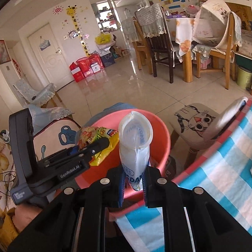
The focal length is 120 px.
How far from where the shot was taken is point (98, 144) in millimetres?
178

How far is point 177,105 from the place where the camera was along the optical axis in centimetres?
100.3

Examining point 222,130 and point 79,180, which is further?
point 222,130

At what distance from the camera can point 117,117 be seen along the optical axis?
12.68 inches

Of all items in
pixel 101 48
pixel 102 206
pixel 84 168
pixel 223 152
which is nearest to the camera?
pixel 102 206

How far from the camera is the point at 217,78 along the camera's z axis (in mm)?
1116

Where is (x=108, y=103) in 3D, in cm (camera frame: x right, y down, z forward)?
(-21.3, -26.4, 140.1)

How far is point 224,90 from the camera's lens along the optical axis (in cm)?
93.1

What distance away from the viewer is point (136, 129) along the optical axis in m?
0.088

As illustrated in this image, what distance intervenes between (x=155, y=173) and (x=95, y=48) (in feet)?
10.783

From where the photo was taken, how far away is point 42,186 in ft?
0.298

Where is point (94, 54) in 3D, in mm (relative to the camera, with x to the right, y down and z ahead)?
(-815, -1757, 2508)

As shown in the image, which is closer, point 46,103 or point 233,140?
point 233,140

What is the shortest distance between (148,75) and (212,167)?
1669mm

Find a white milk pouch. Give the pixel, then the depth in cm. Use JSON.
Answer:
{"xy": [135, 143], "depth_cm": 8.5}

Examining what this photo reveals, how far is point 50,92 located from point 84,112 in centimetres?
78.3

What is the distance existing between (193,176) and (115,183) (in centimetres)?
17.6

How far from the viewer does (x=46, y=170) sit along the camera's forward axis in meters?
0.106
